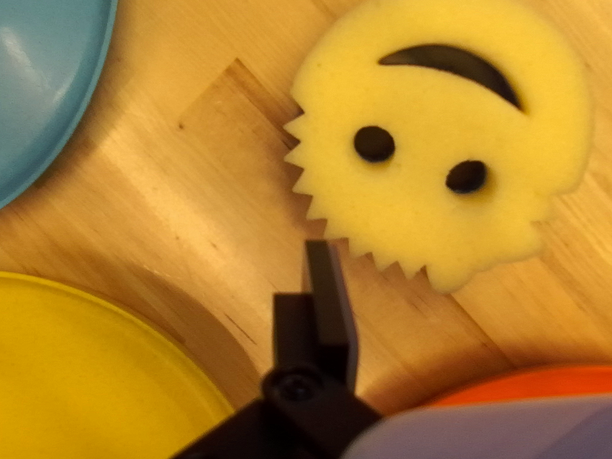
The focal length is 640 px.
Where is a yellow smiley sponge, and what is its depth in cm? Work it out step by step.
Position in the image: (440, 128)
Edges: (362, 253), (513, 0)
Size in the image = √((513 − 362)² + (253 − 0)²) = 295 px
Actual size ≈ 9.4 cm
Distance = focal length × actual size / size in the image = 640 × 9.4 / 295 = 20.4 cm
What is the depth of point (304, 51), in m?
0.251
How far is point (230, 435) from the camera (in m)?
0.100
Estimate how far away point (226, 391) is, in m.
0.304
